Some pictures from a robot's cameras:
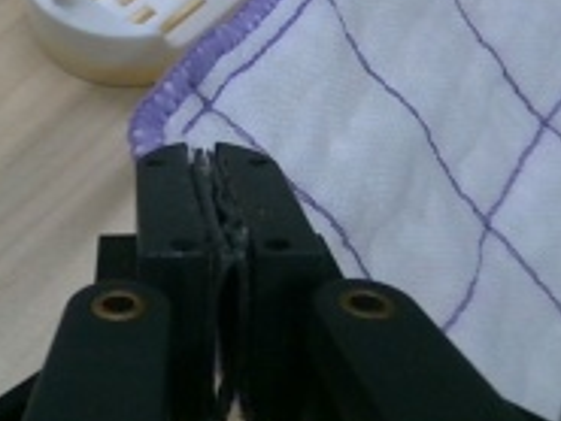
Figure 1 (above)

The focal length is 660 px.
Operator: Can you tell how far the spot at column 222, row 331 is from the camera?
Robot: 3.4 in
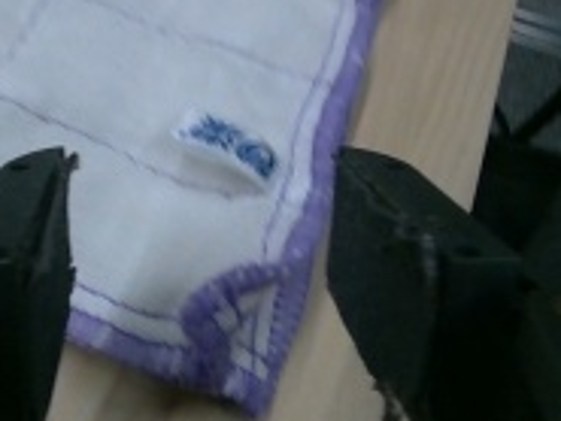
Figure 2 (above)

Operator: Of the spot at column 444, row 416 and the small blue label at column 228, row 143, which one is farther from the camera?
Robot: the small blue label at column 228, row 143
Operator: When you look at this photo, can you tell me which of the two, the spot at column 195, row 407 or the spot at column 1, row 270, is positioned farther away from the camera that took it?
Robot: the spot at column 195, row 407
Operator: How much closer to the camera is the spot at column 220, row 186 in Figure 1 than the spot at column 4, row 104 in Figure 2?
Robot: 2.7 in
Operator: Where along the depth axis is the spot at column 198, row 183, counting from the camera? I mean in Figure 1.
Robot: 4.0 in
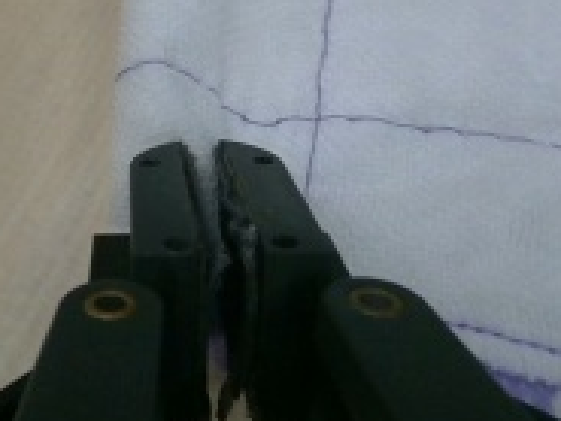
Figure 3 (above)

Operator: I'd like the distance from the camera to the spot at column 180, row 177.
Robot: 3.6 in
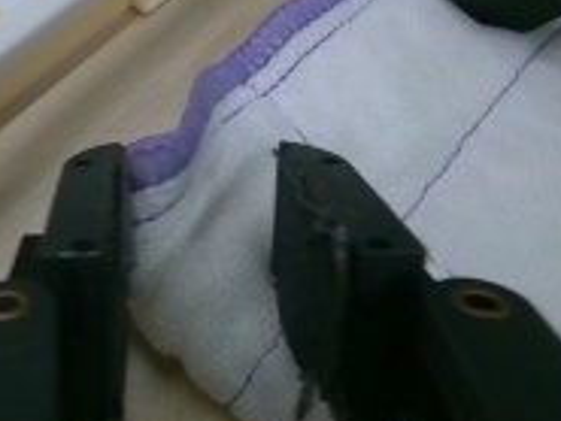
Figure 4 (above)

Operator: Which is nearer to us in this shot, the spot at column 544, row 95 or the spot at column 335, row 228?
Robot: the spot at column 335, row 228
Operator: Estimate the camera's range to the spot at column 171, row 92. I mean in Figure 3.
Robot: 4.3 in
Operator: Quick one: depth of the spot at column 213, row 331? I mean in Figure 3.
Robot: 3.4 in
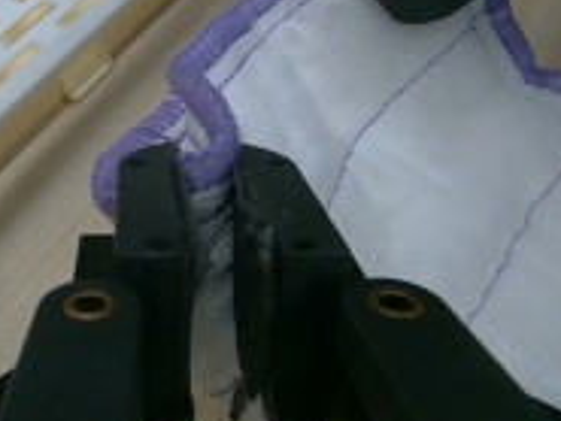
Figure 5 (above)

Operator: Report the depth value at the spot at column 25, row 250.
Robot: 6.1 in
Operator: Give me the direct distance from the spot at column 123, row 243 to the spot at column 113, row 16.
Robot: 5.0 in
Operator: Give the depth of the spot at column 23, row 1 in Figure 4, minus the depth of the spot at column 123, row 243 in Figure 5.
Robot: 1.6 in
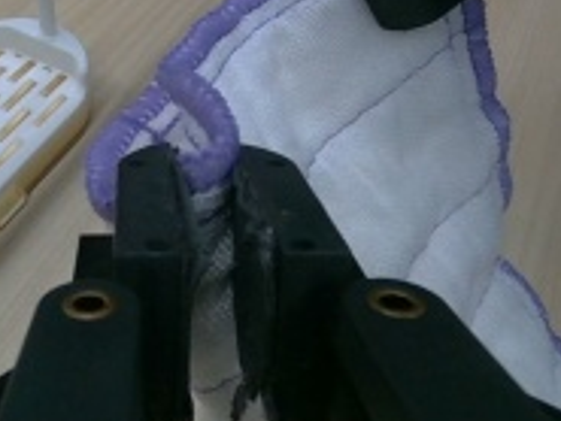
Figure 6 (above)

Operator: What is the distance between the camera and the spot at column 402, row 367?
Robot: 2.5 in
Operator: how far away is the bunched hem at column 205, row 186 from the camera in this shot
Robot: 4.0 in
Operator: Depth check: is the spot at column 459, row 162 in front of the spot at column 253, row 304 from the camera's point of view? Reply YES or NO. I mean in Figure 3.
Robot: NO
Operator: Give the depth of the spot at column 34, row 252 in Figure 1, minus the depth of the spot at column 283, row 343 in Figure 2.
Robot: 1.1 in
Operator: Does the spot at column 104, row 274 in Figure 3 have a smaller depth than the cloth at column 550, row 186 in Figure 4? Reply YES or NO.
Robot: YES
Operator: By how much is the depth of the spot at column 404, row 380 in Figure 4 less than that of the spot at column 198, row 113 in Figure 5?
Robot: 1.3 in
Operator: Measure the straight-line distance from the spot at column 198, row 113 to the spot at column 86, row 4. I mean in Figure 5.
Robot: 3.8 in
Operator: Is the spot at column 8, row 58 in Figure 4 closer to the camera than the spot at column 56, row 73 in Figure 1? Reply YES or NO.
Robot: YES
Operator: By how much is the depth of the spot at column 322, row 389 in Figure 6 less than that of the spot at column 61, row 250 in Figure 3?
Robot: 1.4 in
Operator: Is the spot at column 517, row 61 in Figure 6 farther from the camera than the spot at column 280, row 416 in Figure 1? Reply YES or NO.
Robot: YES
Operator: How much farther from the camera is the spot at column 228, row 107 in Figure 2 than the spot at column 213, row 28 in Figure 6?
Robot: 2.5 in
